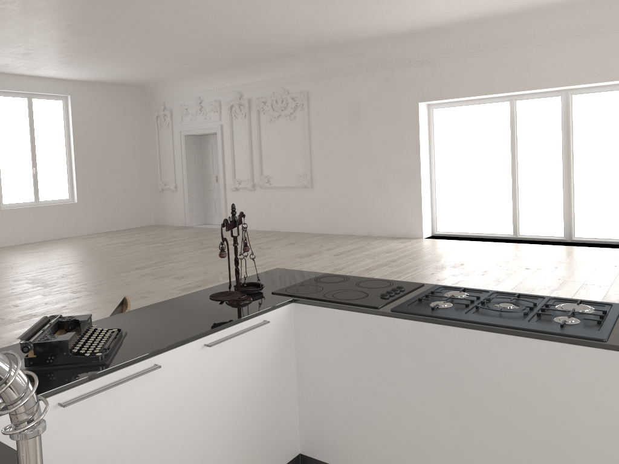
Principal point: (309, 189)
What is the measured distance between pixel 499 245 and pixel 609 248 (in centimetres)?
164

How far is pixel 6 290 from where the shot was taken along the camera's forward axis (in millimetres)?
7265

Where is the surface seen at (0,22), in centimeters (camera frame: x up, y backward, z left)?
(246, -786, 454)

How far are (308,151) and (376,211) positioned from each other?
2045 mm

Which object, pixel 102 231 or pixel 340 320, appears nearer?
pixel 340 320

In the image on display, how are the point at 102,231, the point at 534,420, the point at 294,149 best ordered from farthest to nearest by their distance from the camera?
the point at 102,231 → the point at 294,149 → the point at 534,420

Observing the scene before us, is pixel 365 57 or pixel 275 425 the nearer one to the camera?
pixel 275 425

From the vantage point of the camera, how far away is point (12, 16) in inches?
300

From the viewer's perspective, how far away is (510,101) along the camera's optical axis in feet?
31.3

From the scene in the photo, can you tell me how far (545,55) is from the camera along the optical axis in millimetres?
8762

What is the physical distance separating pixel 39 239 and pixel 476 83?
10.2 metres

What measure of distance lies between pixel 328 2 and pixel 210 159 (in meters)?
7.54

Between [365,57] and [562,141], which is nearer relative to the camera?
[562,141]

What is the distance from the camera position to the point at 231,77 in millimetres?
12763

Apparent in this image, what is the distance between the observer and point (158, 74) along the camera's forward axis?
12.8 metres

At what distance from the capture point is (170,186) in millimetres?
14439

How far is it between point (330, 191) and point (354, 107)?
186 cm

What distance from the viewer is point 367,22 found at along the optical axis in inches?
346

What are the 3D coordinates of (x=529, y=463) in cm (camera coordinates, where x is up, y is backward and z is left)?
(-103, -201, -83)

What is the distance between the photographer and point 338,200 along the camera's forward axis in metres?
11.3

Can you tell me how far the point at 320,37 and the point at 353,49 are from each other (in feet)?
3.75

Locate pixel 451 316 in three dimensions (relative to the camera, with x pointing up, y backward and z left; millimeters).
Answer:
(-525, -2207, -588)

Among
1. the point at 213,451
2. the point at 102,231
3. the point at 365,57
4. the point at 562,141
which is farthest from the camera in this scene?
the point at 102,231
